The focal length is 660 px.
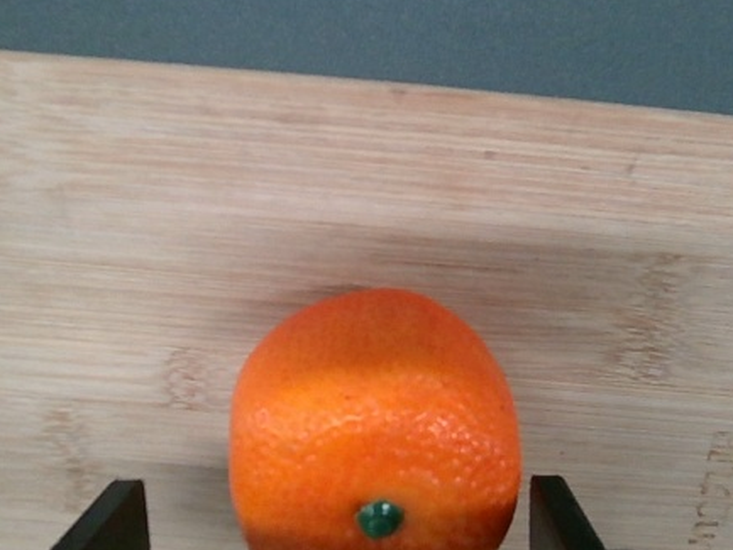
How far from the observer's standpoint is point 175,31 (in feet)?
0.548

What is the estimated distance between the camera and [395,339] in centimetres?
13.4

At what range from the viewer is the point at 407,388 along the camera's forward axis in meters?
0.125

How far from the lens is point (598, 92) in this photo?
168 millimetres

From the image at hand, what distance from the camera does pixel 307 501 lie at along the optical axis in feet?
0.411

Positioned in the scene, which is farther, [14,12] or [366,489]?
[14,12]

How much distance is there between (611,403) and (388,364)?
8.4cm

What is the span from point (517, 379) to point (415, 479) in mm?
65

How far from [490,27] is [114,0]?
95 millimetres

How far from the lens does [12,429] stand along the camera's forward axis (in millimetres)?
189

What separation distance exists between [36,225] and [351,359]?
3.81 inches

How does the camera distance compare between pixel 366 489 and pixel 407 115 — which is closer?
pixel 366 489

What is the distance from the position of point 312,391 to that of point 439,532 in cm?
3.7

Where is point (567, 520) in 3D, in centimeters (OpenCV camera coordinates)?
(3.9, 4.8, 12.6)

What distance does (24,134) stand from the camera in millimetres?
164

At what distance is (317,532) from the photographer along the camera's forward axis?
5.01 inches

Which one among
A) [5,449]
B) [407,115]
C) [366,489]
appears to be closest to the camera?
[366,489]

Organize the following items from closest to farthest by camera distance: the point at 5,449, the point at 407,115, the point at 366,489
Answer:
the point at 366,489, the point at 407,115, the point at 5,449

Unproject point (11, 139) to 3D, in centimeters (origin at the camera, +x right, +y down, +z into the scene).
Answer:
(-8.9, -3.4, 16.5)

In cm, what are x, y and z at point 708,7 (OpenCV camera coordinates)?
(8.6, -6.7, 16.2)

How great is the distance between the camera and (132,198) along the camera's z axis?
168 millimetres

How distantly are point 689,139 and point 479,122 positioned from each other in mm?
52
